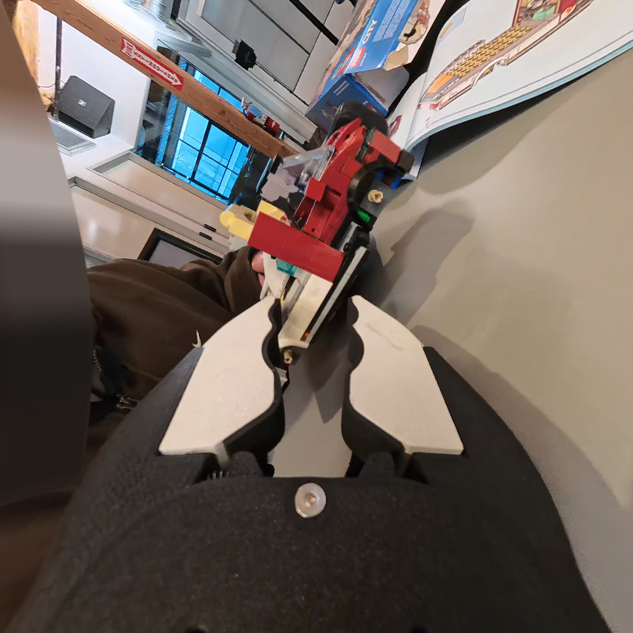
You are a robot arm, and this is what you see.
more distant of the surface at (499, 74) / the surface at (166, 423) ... surface at (499, 74)
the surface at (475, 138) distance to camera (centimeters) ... 20.0
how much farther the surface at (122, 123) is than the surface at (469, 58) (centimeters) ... 326.9
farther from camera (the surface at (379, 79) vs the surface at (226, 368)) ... surface at (379, 79)
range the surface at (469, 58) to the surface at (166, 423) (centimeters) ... 29.6
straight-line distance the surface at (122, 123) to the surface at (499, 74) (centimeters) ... 484.1
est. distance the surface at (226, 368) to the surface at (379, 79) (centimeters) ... 41.0
